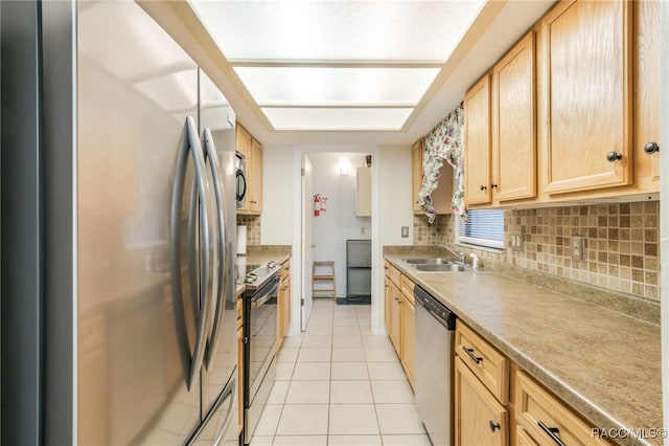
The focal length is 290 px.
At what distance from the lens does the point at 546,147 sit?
120 cm

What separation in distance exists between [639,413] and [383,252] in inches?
110

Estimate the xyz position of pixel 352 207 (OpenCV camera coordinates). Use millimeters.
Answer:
(304, -252, 4840)

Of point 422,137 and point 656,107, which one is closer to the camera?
point 656,107

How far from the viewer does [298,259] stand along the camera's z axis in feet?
11.0

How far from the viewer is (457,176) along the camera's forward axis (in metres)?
2.14

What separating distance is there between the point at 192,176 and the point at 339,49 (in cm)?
113

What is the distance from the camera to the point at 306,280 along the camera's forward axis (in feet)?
11.6

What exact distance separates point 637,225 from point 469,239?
159 centimetres

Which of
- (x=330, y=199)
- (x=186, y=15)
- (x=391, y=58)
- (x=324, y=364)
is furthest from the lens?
(x=330, y=199)

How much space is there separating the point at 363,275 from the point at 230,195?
3.80 m

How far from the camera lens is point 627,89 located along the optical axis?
856 mm

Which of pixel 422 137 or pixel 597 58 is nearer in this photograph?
pixel 597 58

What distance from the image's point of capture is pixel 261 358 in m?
1.89

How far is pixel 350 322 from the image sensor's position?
369cm

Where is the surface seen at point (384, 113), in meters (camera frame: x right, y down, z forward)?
(0.41, -0.90, 2.40)

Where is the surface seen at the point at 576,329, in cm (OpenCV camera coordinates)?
(82, 36, 99)

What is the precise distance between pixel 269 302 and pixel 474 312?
1315 millimetres

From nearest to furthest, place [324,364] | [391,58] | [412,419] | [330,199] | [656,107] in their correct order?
[656,107], [391,58], [412,419], [324,364], [330,199]

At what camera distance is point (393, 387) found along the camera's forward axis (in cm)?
222

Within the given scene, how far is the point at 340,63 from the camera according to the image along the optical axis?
1610 millimetres

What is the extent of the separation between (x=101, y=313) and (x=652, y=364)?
4.22 feet

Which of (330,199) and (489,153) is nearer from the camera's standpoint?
(489,153)
